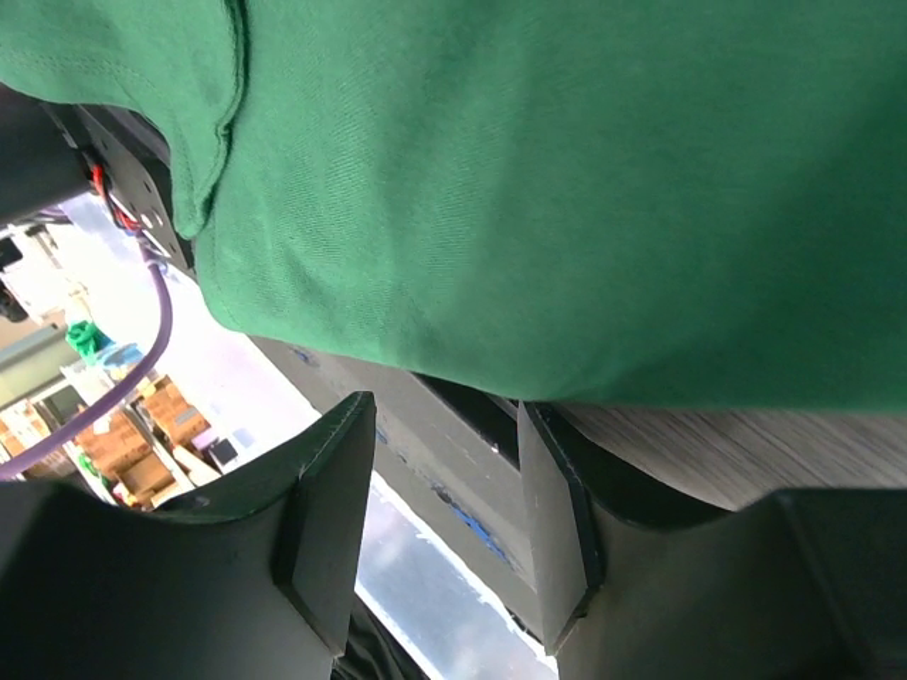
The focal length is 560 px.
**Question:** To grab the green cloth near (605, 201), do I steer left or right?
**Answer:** right

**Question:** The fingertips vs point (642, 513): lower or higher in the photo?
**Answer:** higher

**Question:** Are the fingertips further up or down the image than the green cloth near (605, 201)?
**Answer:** down

